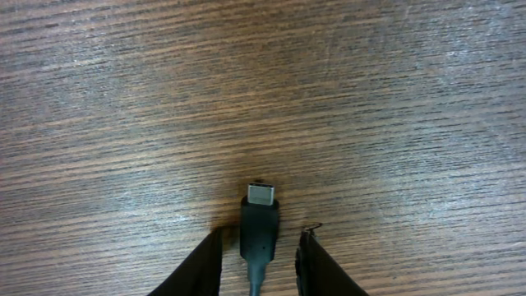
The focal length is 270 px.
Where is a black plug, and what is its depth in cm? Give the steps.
Position in the image: (260, 215)
Endpoints: (240, 239), (276, 239)
Apparent size = 276 - 240 = 36 px
Physical size ≈ 1.2 cm
Distance = focal length · physical size / apparent size = 270 · 1.2 / 36 = 9.0 cm
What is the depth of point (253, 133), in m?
0.080
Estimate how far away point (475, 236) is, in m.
0.098
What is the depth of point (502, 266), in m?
0.104
